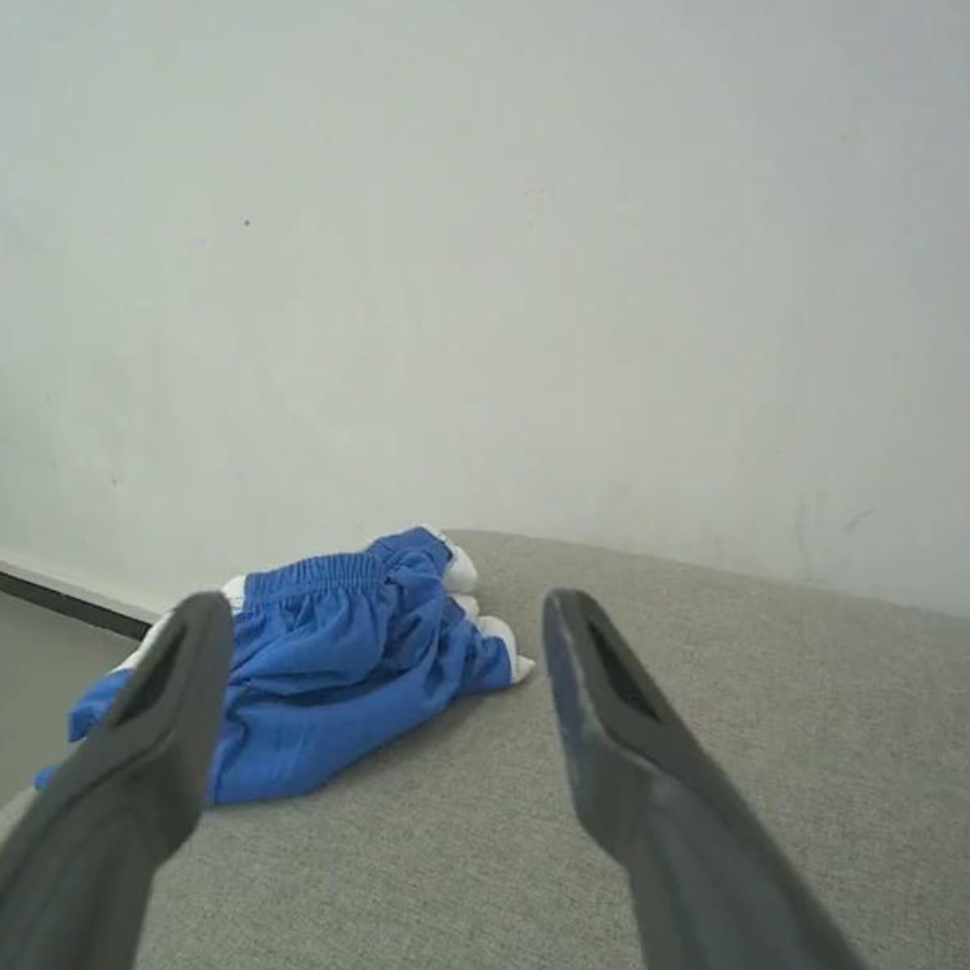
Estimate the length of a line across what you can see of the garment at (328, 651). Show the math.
Physical span ≈ 9.0 cm
Edges: (284, 567), (379, 745)
Span in the image = √((379 − 284)² + (745 − 567)²) = 202 px
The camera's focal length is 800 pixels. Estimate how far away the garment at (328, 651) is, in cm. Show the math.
Distance = focal length × physical span / span in the image = 800 × 9.0 / 202 = 35.6 cm
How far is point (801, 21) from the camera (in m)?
0.463
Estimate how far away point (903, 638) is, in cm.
39.2
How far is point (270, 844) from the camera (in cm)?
31.9
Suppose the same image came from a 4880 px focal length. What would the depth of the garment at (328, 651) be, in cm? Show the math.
Distance = focal length × physical span / span in the image = 4880 × 9.0 / 202 = 217.4 cm
